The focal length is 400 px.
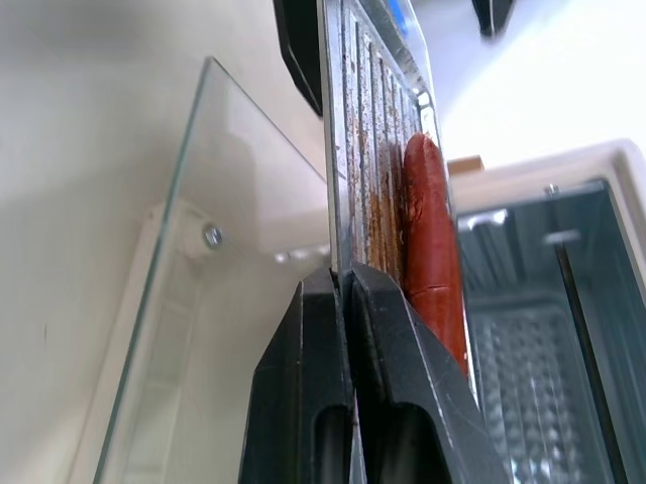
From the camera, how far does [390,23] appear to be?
18.2 cm

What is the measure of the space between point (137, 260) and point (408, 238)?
11.9cm

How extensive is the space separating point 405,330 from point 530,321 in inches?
12.69

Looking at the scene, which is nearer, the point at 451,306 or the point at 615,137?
the point at 451,306

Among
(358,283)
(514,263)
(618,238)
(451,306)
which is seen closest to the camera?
(358,283)

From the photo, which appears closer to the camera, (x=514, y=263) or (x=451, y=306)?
(x=451, y=306)

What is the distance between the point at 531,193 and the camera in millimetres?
235

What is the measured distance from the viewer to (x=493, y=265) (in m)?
0.324

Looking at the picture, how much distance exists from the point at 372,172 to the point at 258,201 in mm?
151

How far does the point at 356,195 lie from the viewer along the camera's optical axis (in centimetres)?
11.6

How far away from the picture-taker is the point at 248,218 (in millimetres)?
258

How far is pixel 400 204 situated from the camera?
0.153m

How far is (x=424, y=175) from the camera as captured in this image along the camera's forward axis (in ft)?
0.506

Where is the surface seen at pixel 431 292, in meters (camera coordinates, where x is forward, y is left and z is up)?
(0.127, -0.036, -0.016)

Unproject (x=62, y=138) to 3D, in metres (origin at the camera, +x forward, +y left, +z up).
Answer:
(0.165, 0.107, 0.043)

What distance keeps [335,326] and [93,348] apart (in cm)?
12.7

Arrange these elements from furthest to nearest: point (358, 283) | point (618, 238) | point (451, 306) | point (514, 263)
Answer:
point (514, 263) > point (618, 238) > point (451, 306) > point (358, 283)

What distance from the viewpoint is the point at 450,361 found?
0.212ft

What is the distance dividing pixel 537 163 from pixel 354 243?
18.0 centimetres

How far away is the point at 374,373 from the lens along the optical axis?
6.3cm

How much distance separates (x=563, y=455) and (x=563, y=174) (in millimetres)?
213

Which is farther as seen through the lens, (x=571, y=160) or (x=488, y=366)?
(x=488, y=366)

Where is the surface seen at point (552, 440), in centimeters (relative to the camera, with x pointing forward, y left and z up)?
(30.0, -17.8, -15.1)
